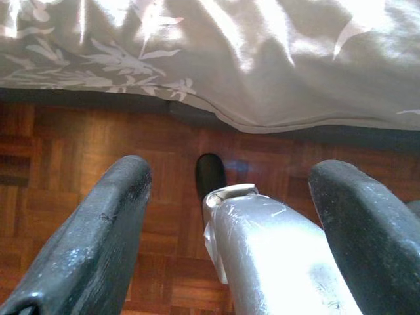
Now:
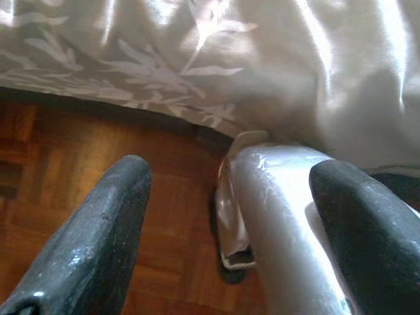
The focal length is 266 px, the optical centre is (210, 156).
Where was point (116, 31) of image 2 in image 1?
[88, 33]
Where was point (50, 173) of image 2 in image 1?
[54, 161]
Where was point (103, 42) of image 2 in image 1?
[80, 42]
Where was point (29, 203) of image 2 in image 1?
[40, 189]
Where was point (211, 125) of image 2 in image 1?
[179, 99]
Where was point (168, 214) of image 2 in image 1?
[162, 186]
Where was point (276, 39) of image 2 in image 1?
[196, 27]
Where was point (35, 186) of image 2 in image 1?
[43, 174]
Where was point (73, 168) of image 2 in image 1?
[73, 155]
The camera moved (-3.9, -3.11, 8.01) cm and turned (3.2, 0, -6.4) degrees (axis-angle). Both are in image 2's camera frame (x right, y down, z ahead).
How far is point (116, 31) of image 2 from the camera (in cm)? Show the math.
Match in image 1: (88, 33)
Lens distortion: small
Without the rotation = (88, 33) rotated by (-3.2, 0, 6.4) degrees = (104, 38)
Shift in x = 104 - 116 = -12 px
Pixels from centre = 104 - 210 = -106 px
Depth = (focal length * move right - pixels from centre * move ahead) / shift = (266 * (-3.9) - (-106) * 8.01) / (-12) = (-1037.4 - (-849.06)) / (-12) = -188.34 / (-12) = 15.7 cm
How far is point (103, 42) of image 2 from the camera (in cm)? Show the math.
Match in image 1: (80, 42)
Lens distortion: small
Without the rotation = (80, 42) rotated by (-3.2, 0, 6.4) degrees = (95, 46)
Shift in x = 95 - 103 = -8 px, too small to triangulate
Depth ≈ 17.2 cm
